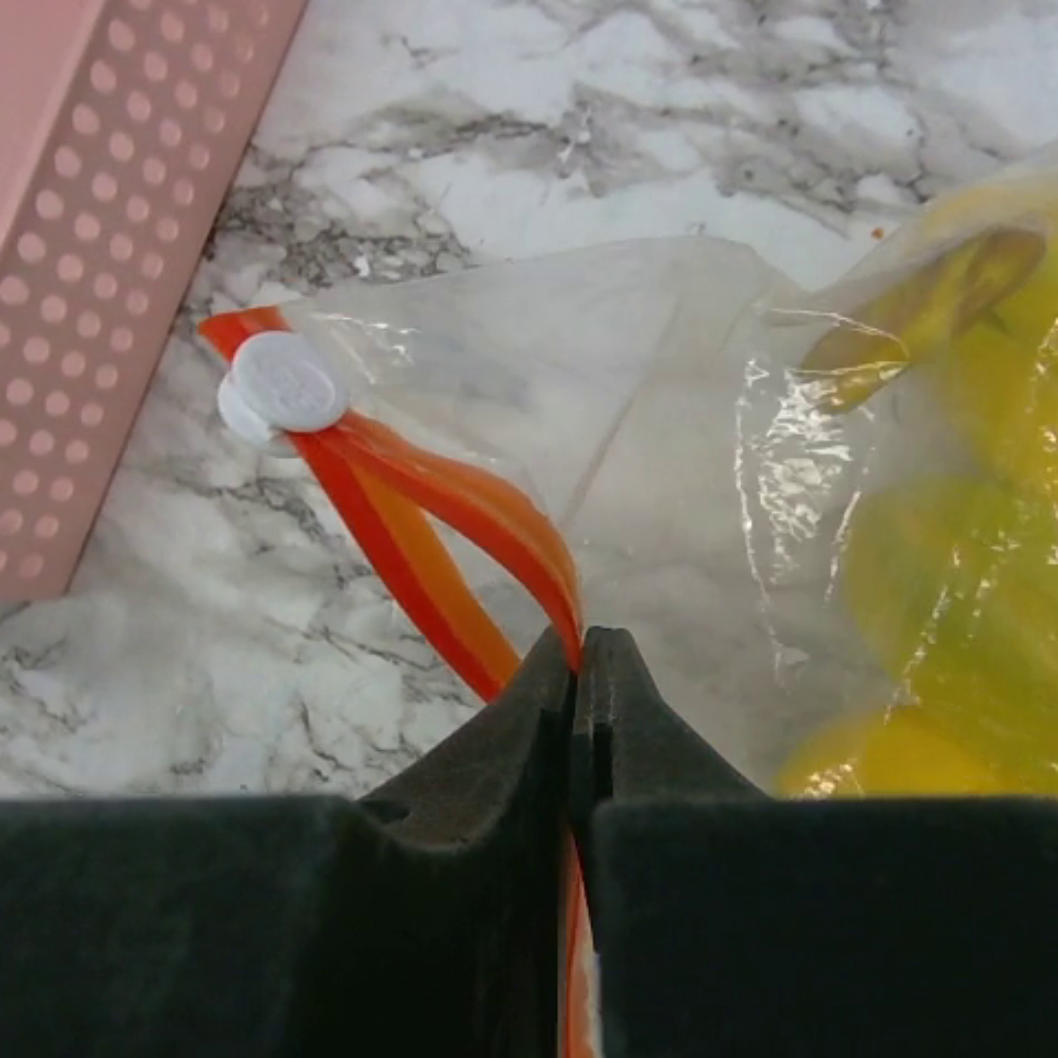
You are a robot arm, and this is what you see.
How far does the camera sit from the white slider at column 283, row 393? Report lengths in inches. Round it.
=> 5 in.
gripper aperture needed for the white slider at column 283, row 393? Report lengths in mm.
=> 16 mm.
